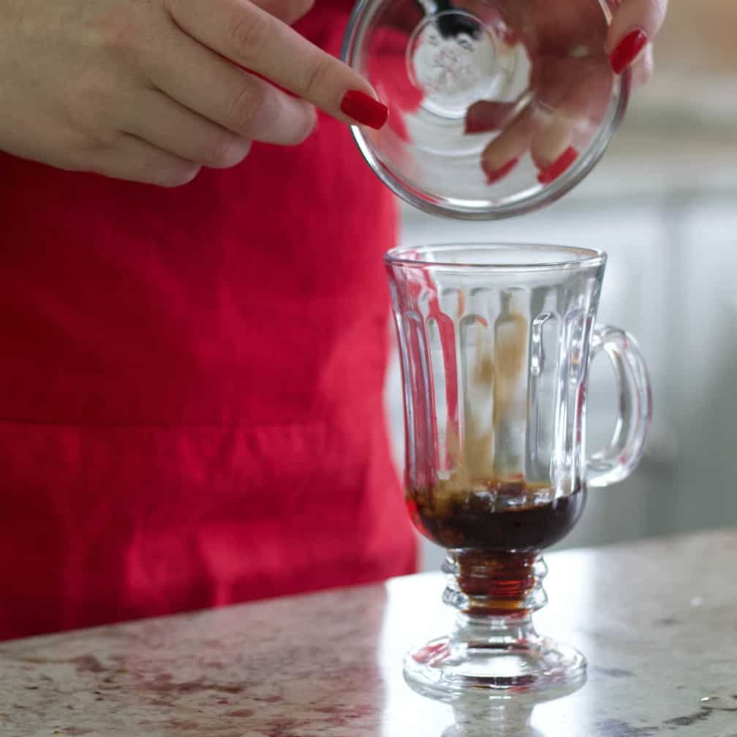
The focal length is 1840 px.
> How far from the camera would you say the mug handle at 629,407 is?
64.5 cm
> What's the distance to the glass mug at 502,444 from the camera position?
59.5 cm
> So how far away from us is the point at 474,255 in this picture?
63.5 cm
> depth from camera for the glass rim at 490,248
62.6 cm
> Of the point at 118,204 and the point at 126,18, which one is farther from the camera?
the point at 118,204
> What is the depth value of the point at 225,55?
61.0 cm
